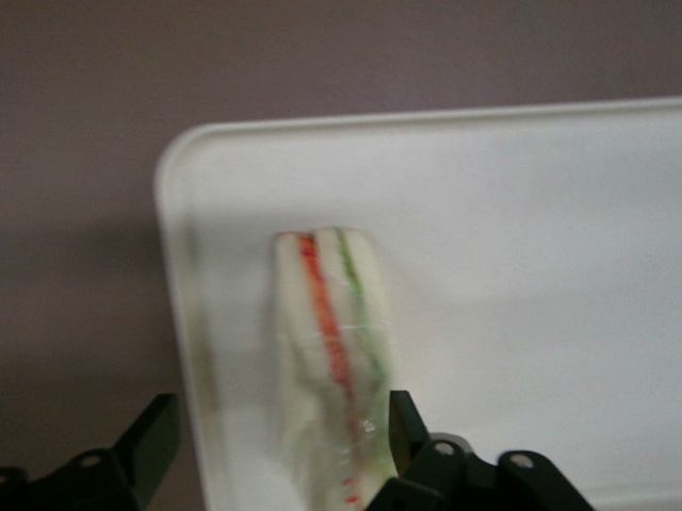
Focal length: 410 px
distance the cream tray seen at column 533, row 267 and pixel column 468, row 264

0.040 metres

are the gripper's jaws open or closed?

open

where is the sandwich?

the sandwich is on the pale tray, near its left edge.

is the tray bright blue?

no, it's white

